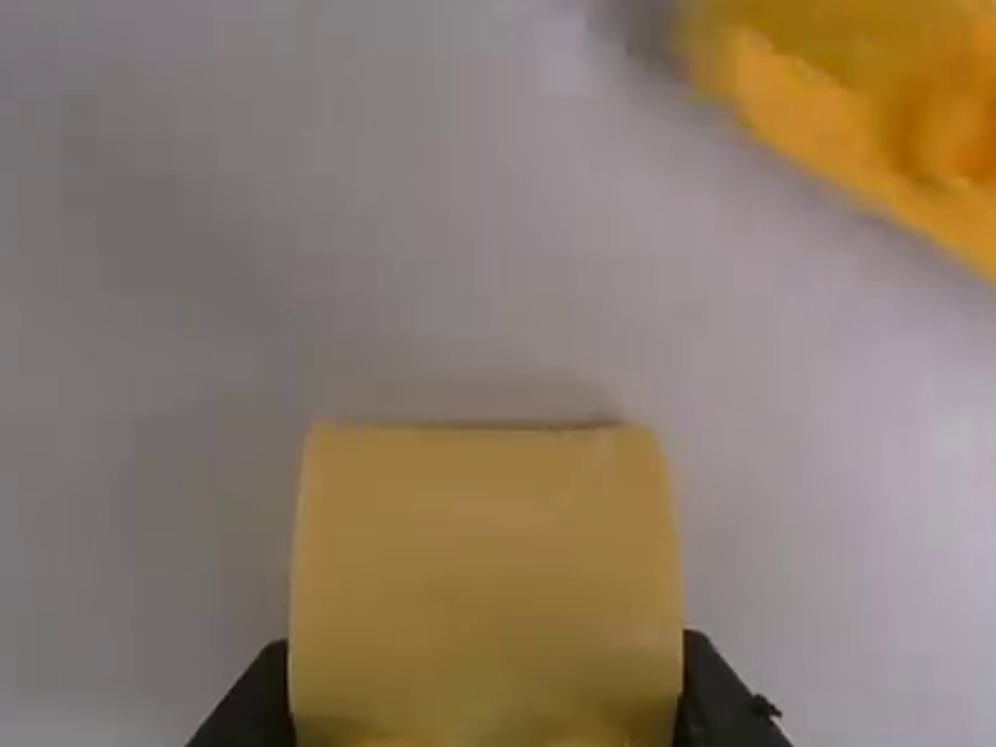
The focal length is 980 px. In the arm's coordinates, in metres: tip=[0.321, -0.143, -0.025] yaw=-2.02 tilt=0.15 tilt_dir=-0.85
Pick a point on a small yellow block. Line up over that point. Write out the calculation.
Small yellow block: pixel (481, 583)
Going straight down, the gripper lands at: (482, 696)
Gap right in the picture ≈ -0.001 m
Gap up in the picture ≈ 0.021 m
Picture right, in the arm's axes = (cos(yaw), sin(yaw)) = (cos(-2.02), sin(-2.02)) = (-0.434, -0.901)
Picture up, in the arm's axes = (-sin(yaw), cos(yaw)) = (0.901, -0.434)
Move = gap right × picture right + gap up × picture up = -0.001 × (-0.434, -0.901) + 0.021 × (0.901, -0.434) = (0.019, -0.008) m
New position = tip + move = (0.321, -0.143) + (0.019, -0.008) = (0.340, -0.151) m
Length of the move = √(0.019² + (-0.008)²) = 0.021 m
Lined up before the move (within 0.02 m)? 0.021 ≥ 0.02, so no
